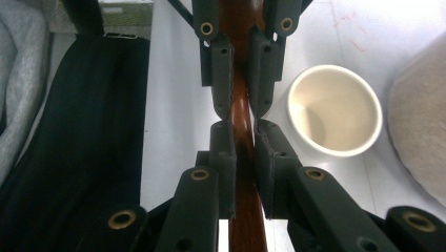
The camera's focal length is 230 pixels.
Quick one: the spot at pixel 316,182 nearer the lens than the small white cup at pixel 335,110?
yes
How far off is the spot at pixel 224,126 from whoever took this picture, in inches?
Around 3.5 in.
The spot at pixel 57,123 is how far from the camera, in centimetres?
Approximately 27.0 cm.
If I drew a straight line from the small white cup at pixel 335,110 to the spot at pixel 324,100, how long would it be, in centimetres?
Around 1.2 cm, point to point.
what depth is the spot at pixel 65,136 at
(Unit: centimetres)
Roughly 27.1 cm.
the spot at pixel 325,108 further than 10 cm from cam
yes
